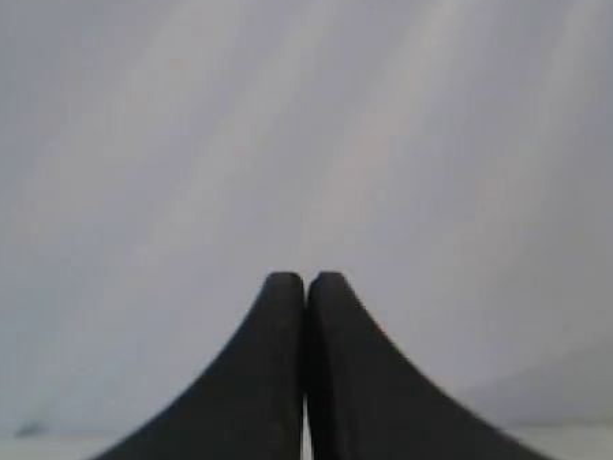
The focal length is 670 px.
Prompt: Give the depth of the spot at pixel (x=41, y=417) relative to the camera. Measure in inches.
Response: 26.4

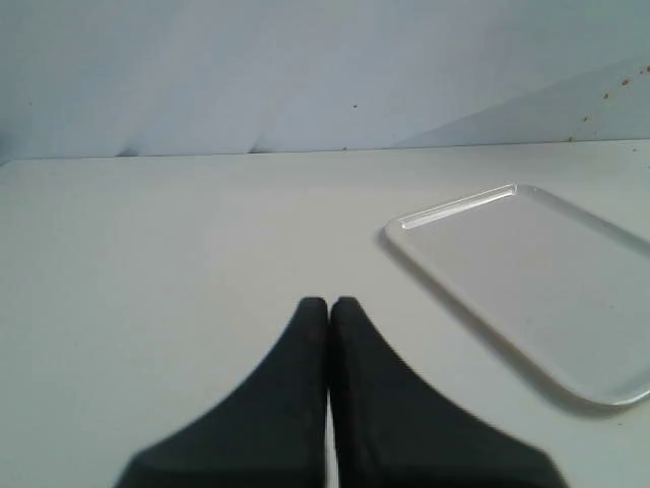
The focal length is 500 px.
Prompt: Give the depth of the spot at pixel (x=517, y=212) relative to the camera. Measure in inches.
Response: 20.6

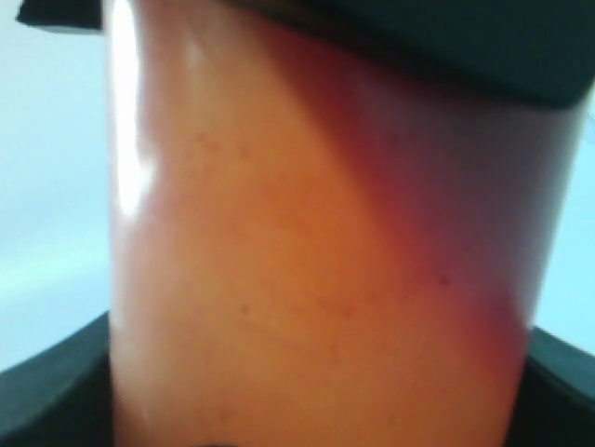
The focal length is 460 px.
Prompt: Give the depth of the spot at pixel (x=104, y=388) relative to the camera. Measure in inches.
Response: 3.2

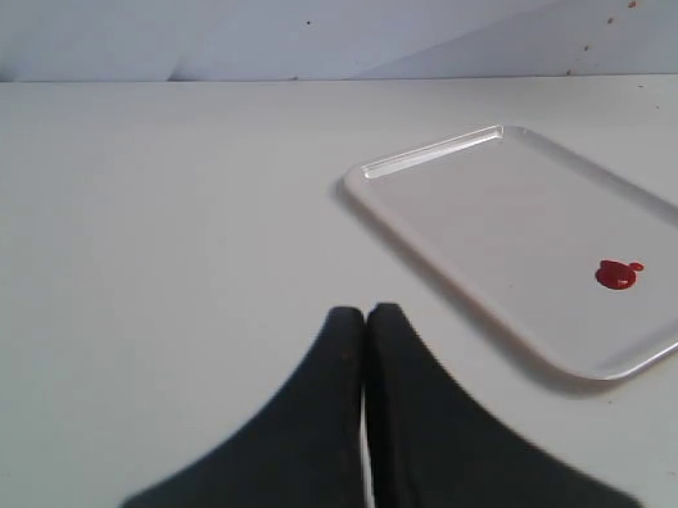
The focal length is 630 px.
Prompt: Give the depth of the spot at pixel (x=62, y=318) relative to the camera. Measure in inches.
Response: 15.2

